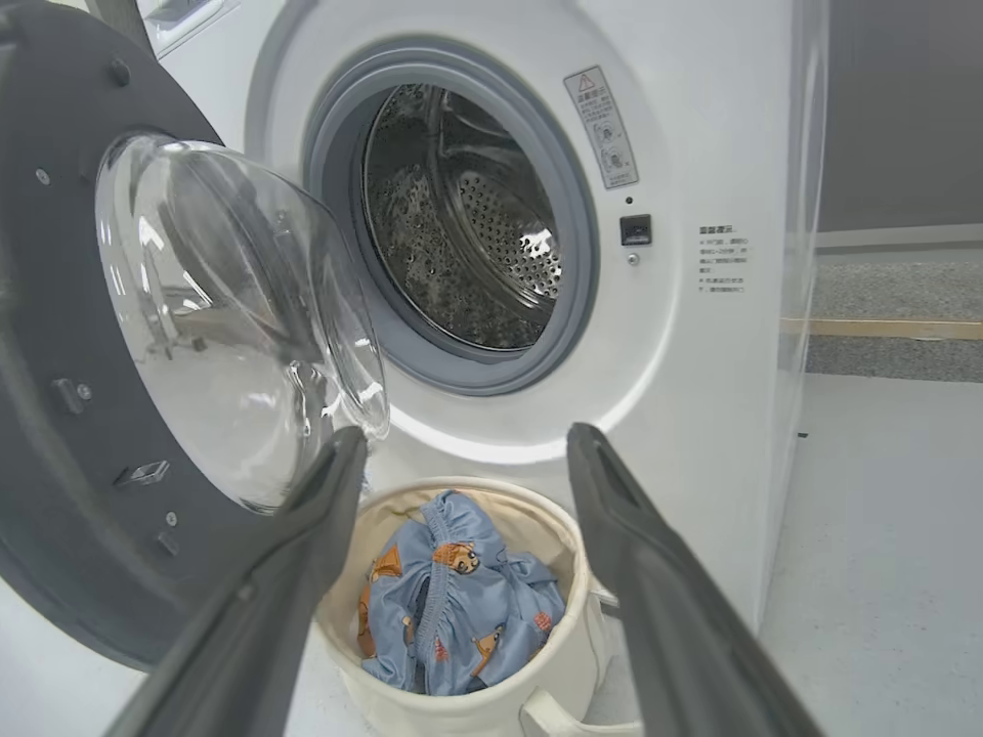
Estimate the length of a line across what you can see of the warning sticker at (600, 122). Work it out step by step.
Physical span: about 8.5 cm
Endpoints: (581, 72), (626, 186)
Span in pixels = sqrt((626 - 581)^2 + (186 - 72)^2) = 123 px
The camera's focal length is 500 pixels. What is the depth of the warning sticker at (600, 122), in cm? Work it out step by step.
Depth = focal length * physical span / span in pixels = 500 * 8.5 / 123 = 34.6 cm
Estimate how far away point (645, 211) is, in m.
0.373
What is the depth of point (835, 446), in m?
0.772
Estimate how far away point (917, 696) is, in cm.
46.1
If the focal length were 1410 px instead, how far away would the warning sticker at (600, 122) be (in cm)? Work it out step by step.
Depth = focal length * physical span / span in pixels = 1410 * 8.5 / 123 = 97.4 cm
